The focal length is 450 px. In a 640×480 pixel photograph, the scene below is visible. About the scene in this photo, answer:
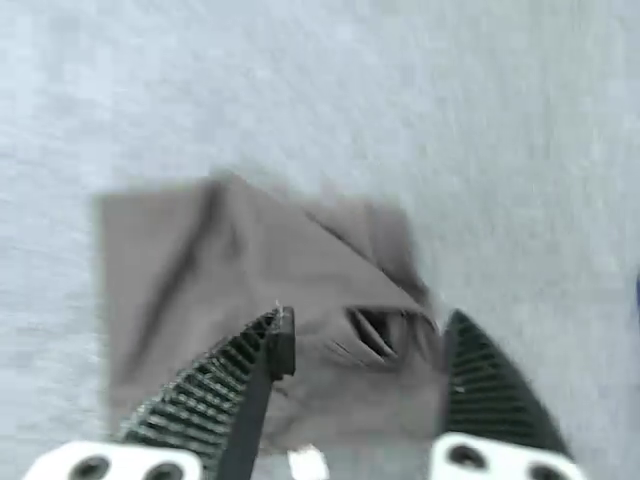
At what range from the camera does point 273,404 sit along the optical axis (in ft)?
0.844

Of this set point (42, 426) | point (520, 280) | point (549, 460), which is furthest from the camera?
point (520, 280)

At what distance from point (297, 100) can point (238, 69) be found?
0.126ft

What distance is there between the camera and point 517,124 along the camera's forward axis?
28.5 cm

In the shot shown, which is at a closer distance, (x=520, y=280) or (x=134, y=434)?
(x=134, y=434)

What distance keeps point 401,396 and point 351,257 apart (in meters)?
0.086

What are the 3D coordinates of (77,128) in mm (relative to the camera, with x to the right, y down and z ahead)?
(-129, -60, 254)

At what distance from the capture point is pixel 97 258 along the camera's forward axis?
0.251 meters

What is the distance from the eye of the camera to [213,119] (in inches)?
10.34

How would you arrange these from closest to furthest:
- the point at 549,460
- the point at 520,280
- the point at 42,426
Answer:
the point at 549,460 → the point at 42,426 → the point at 520,280

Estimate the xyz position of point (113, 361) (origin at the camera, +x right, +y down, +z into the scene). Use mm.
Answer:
(-107, 68, 249)

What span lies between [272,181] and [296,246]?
4.0 cm

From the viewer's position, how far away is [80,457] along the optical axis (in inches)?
2.83

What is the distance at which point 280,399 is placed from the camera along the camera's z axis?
0.848ft

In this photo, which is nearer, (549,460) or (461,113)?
(549,460)

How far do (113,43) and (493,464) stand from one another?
274 mm

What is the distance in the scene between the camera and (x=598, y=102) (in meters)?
0.293

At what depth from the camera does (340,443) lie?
26.1 centimetres

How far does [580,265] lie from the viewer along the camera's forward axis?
0.285 m

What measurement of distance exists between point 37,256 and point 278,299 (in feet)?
0.436

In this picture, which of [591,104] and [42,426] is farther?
[591,104]

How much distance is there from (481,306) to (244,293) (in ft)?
0.466

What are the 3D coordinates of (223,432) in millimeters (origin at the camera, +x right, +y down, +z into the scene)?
(-15, 35, 82)
